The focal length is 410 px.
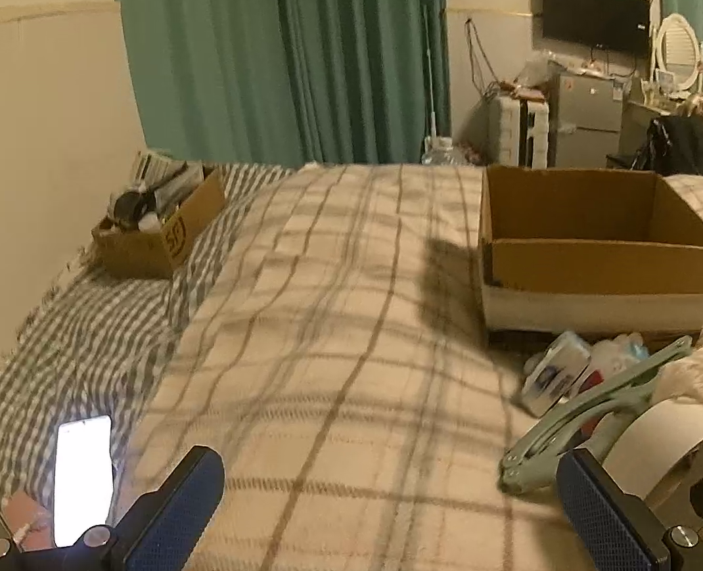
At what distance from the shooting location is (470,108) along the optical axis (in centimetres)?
222.5

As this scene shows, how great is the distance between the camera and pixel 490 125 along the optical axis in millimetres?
2081

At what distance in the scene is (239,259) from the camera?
420 millimetres

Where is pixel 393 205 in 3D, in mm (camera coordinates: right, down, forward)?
(54, -106, 526)

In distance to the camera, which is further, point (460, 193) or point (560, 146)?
point (560, 146)

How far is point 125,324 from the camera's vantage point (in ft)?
1.548

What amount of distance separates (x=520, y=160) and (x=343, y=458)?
2.114m

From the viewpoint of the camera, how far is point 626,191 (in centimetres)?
39.0

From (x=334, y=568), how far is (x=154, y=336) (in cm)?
40.5

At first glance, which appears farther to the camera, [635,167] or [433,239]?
[635,167]

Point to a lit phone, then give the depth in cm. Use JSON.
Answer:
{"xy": [83, 478], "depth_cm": 30.7}

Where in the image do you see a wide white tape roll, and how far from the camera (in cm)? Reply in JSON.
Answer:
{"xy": [678, 455], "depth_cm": 10.2}

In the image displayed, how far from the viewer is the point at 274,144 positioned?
1978 millimetres

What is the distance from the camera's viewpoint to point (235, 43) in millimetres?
1449

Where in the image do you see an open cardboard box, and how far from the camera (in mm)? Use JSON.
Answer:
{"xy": [596, 244], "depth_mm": 267}

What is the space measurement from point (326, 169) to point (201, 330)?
0.439 metres

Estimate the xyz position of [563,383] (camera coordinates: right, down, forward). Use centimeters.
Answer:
(13.1, 5.8, 22.0)

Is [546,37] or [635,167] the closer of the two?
[635,167]

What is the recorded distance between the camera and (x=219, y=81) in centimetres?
135.7

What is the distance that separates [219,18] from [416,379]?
5.386 ft
